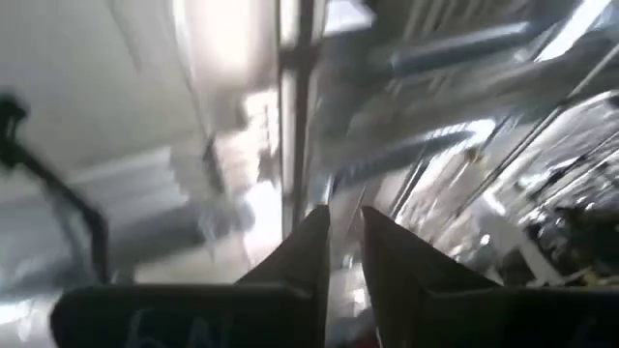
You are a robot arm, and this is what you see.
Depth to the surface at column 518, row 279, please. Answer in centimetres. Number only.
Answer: 318.3
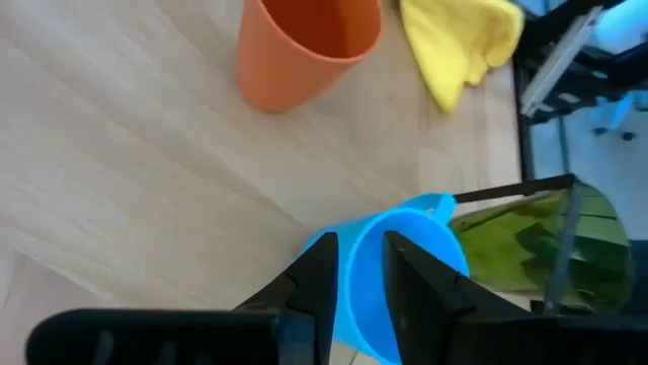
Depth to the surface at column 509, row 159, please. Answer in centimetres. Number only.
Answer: 46.1
